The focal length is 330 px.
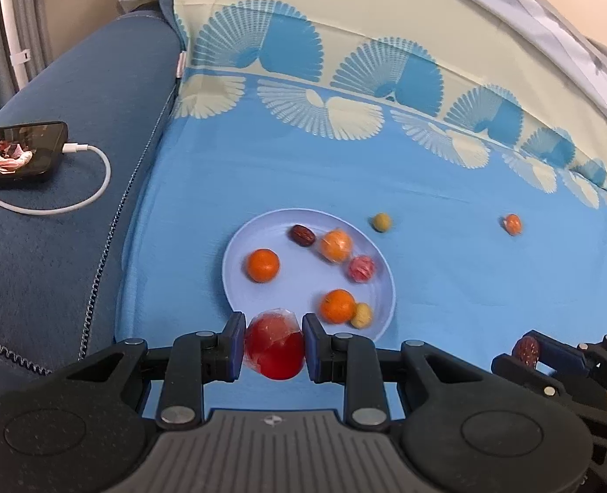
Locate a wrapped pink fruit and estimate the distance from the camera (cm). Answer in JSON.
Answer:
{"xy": [363, 269], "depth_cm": 37.4}

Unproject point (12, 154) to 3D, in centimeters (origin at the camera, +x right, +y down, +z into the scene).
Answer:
(-23.4, -7.5, 17.6)

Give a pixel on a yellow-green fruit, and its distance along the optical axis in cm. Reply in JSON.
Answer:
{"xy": [381, 222], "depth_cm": 44.9}

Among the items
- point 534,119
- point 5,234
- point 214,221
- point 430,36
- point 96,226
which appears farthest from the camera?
point 534,119

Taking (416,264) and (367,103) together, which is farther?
(367,103)

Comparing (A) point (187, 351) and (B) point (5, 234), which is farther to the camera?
(B) point (5, 234)

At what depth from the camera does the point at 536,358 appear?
0.539 feet

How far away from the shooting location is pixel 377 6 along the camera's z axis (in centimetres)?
50.9

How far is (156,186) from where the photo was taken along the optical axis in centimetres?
39.0

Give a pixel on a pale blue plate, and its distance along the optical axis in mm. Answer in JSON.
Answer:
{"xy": [237, 255], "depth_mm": 358}

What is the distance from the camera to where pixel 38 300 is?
17.3 centimetres

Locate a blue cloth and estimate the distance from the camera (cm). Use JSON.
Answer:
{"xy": [437, 265], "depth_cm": 44.0}

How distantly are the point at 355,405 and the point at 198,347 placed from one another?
50mm

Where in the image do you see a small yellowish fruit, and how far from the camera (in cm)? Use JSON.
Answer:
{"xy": [360, 315], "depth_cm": 33.8}

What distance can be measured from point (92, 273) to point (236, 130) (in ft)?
1.20

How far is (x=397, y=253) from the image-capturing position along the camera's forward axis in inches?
17.20

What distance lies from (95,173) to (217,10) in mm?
435

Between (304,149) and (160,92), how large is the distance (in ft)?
0.84

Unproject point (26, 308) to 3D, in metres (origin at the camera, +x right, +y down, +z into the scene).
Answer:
(-0.190, 0.045, 0.161)

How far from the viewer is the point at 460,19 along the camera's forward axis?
525 millimetres

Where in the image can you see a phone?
[1,157]

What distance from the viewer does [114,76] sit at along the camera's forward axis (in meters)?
0.33

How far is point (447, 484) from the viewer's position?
40mm
